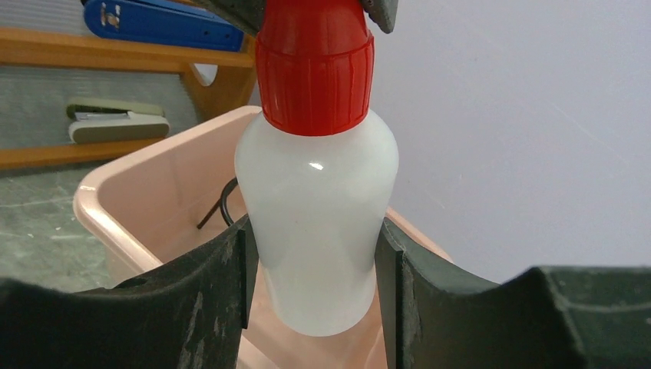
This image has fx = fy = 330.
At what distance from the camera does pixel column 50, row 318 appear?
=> 42mm
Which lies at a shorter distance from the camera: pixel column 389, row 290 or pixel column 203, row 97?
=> pixel column 389, row 290
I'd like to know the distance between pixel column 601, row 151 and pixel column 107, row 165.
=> 474mm
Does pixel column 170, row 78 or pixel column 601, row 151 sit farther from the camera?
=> pixel column 170, row 78
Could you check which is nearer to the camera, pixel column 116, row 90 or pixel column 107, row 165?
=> pixel column 107, row 165
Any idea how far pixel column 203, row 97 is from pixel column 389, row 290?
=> 486mm
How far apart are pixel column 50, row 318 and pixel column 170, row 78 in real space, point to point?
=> 582mm
